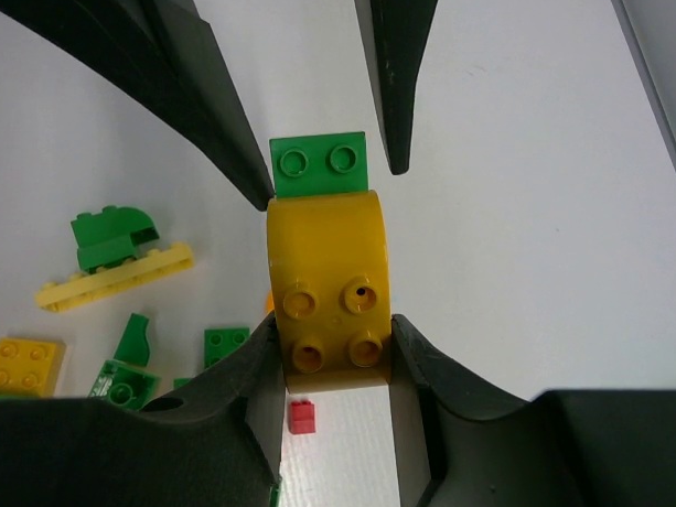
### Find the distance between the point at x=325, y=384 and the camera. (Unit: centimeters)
12.8

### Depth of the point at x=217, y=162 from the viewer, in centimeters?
12.3

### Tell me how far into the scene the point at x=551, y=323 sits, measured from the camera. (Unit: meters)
0.383

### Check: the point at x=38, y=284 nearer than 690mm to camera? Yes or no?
yes

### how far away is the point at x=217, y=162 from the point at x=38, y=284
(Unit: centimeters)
24.3

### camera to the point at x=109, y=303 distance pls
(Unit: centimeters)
30.0

